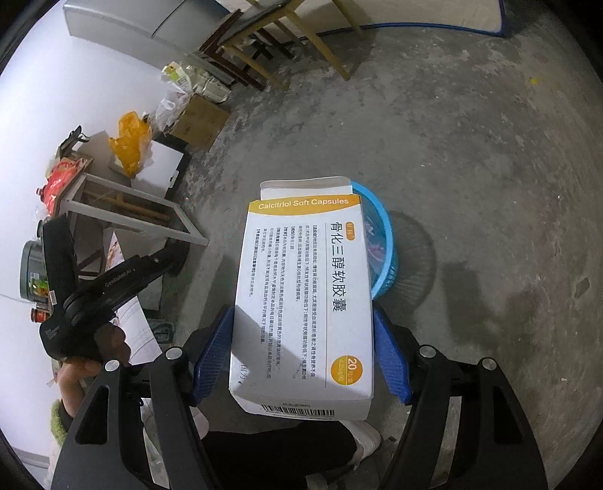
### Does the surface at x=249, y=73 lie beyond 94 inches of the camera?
no

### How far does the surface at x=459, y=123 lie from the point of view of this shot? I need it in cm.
43.7 centimeters

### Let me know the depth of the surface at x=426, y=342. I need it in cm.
42.4 centimeters

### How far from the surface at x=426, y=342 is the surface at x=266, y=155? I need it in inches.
33.4 inches

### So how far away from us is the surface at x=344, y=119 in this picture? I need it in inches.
26.6 inches

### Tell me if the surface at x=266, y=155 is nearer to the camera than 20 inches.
no

